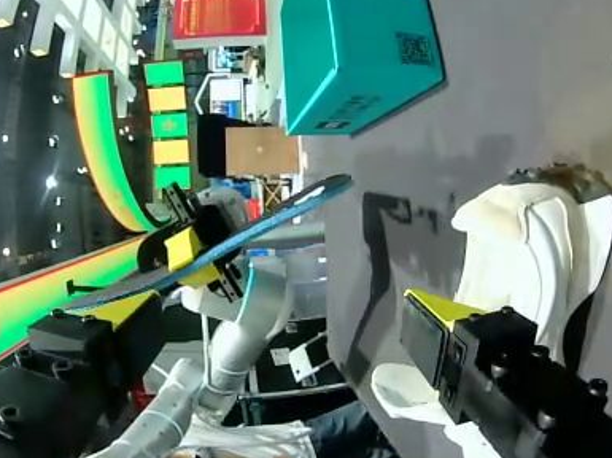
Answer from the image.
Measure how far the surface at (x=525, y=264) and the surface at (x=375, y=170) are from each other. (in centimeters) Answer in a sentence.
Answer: In the real scene, the surface at (x=525, y=264) and the surface at (x=375, y=170) are separated by 44.6cm, point to point.
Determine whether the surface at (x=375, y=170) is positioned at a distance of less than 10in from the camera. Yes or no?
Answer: No.
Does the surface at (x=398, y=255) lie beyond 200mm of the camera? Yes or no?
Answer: Yes.
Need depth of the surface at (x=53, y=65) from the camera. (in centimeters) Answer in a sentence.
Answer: From the lens, the surface at (x=53, y=65) is about 504.4cm away.
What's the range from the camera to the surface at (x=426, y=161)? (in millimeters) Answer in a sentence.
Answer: From the viewpoint of this photo, the surface at (x=426, y=161) is 426mm away.
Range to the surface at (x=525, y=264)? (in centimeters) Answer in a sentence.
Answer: The camera is separated from the surface at (x=525, y=264) by 17.5cm.
